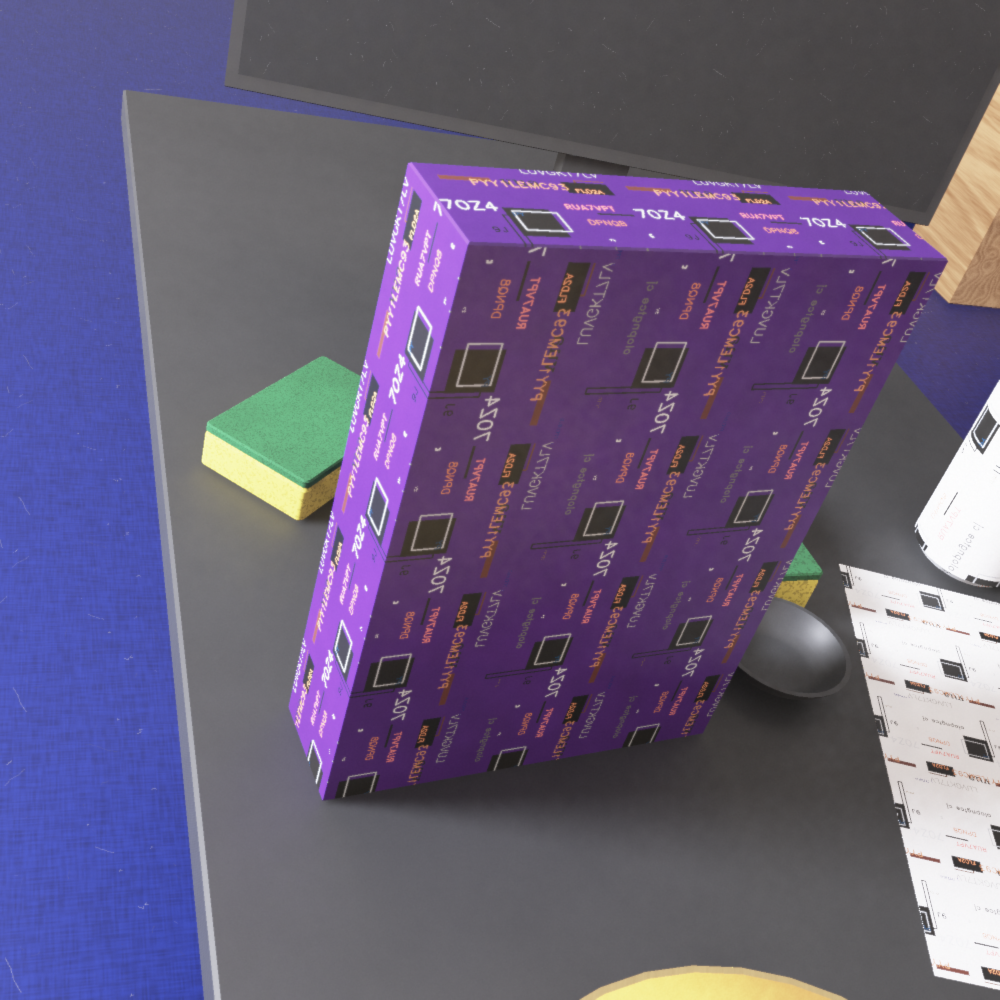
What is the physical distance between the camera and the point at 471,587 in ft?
1.673

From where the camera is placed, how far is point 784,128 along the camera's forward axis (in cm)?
101.6

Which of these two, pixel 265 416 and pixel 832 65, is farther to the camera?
pixel 832 65

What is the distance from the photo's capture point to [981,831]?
0.657 metres

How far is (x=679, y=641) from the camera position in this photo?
595 mm

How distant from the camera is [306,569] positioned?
2.243 ft

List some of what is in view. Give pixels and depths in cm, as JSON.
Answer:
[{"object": "sponge", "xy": [288, 438], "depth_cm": 72.1}, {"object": "monitor", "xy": [656, 82], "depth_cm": 97.9}]

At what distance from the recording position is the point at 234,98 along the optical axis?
2679 mm

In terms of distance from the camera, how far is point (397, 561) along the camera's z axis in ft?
1.583

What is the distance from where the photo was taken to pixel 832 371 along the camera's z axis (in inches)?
20.08

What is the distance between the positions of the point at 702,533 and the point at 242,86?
58.6 centimetres

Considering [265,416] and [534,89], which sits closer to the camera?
[265,416]

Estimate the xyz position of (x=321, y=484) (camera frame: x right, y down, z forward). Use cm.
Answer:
(-10.1, -0.9, 71.1)

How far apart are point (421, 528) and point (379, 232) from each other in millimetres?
591

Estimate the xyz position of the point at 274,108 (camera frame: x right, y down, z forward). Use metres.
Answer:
(-0.483, -0.838, 2.691)

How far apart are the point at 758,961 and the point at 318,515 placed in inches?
13.24

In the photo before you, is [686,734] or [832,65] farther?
[832,65]

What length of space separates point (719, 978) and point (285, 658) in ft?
0.852
